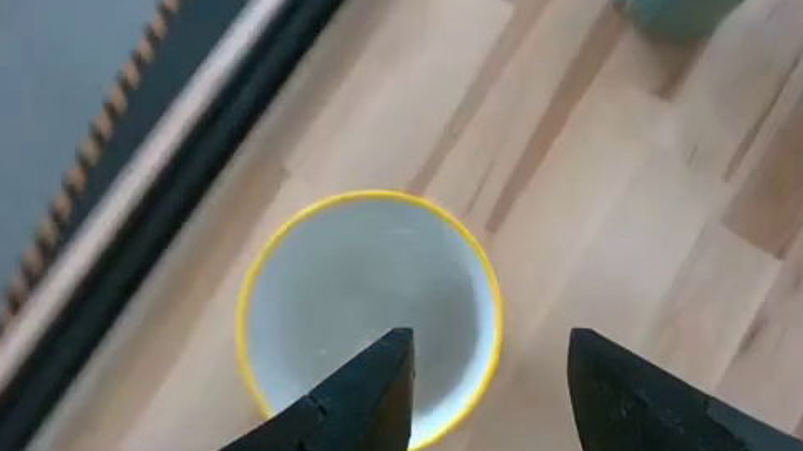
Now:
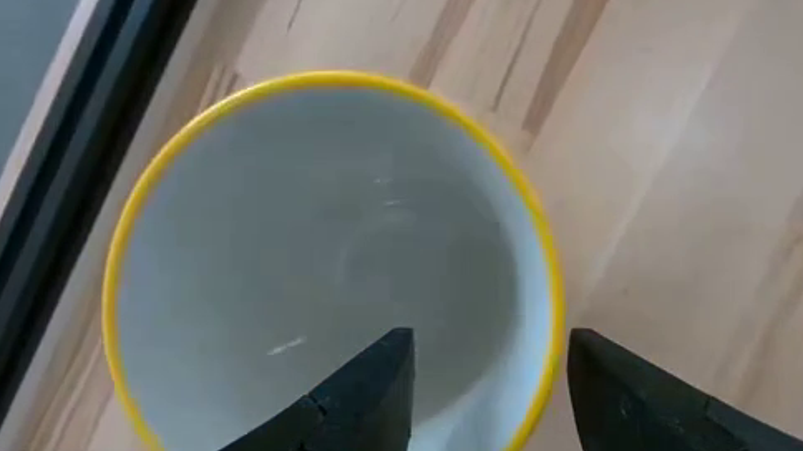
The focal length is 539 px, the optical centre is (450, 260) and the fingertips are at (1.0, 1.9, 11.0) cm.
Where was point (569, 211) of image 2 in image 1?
[514, 286]
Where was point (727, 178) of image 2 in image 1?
[620, 276]
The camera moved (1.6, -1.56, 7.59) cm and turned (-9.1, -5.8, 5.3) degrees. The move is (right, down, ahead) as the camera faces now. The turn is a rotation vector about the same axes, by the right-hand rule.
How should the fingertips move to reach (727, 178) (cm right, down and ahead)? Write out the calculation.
In image 1: (620, 276)
Lens distortion: small
With the camera's turn undone = (620, 276) rotated by (9.1, 5.8, -5.3) degrees = (681, 170)
Shift in x = 681 - 727 = -46 px
Pixels from centre = 681 - 450 = 231 px
Depth = (focal length * move right - pixels from centre * move ahead) / shift = (539 * 1.6 - 231 * 7.59) / (-46) = (862.4 - 1753.29) / (-46) = -890.89 / (-46) = 19.4 cm
Right of the camera = (x - centre x) * depth / focal length = (727 - 450) * 19.4 / 539 = 10.0 cm
Down from the camera = (y - centre y) * depth / focal length = (178 - 260) * 19.4 / 539 = -3.0 cm
Offset = (right, down, depth) - fingertips = (10.0, -3.0, 19.4) - (1.0, 1.9, 11.0) = (9.0, -4.9, 8.4) cm
Between the fingers? no
